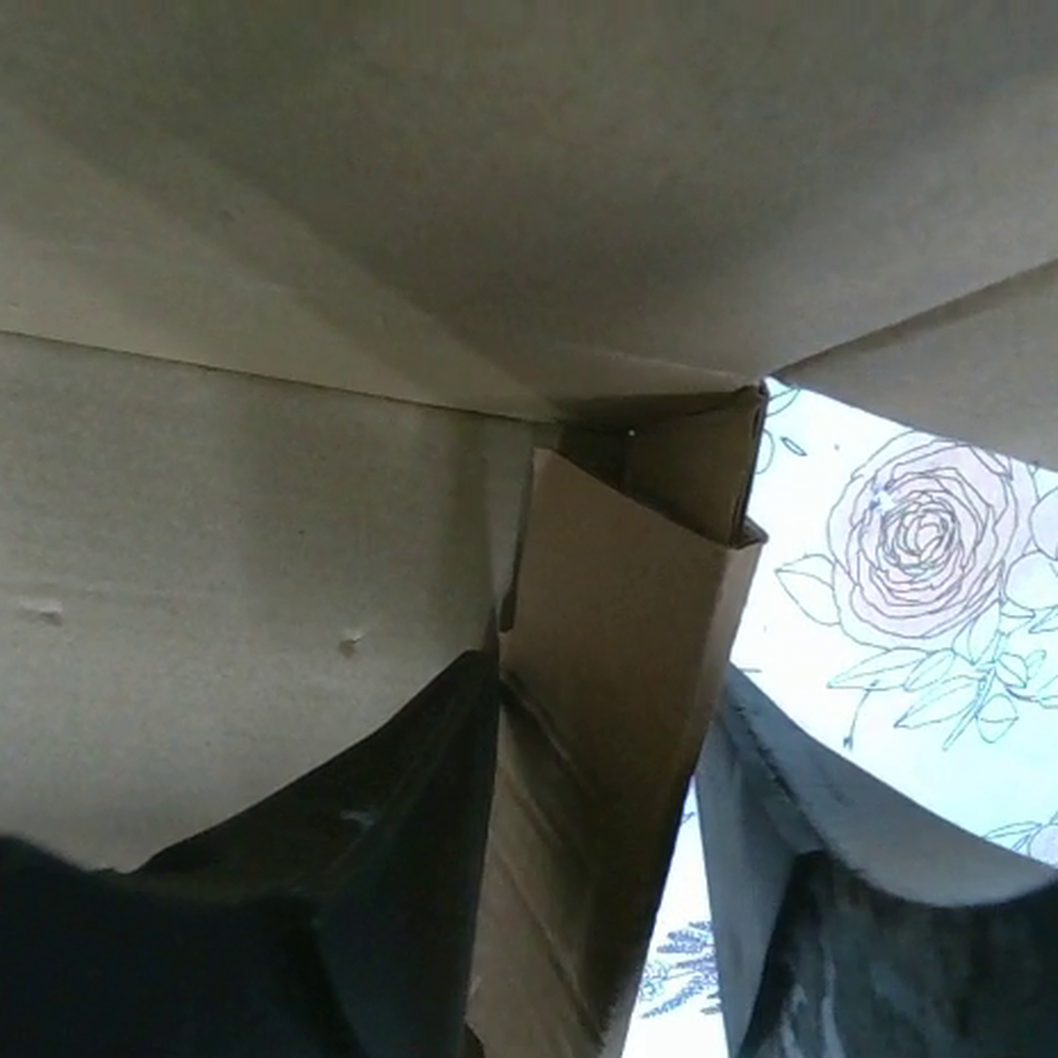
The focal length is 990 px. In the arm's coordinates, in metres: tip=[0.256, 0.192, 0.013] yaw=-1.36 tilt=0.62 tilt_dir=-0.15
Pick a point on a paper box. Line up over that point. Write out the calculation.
Paper box: at (49, 571)
Spot straight below the gripper: (594, 679)
Error right in the picture ≈ -0.074 m
Error up in the picture ≈ 0.021 m
Picture right, in the arm's axes = (cos(yaw), sin(yaw)) = (cos(-1.36), sin(-1.36)) = (0.209, -0.978)
Picture up, in the arm's axes = (-sin(yaw), cos(yaw)) = (0.978, 0.209)
Move = error right · picture right + error up · picture up = -0.074 · (0.209, -0.978) + 0.021 · (0.978, 0.209) = (0.005, 0.077) m
Goal = tip + move = (0.256, 0.192) + (0.005, 0.077) = (0.261, 0.269) m
Distance to move = √(0.005² + 0.077²) = 0.077 m
Lined up to begin with (within 0.02 m)? 0.077 ≥ 0.02, so no
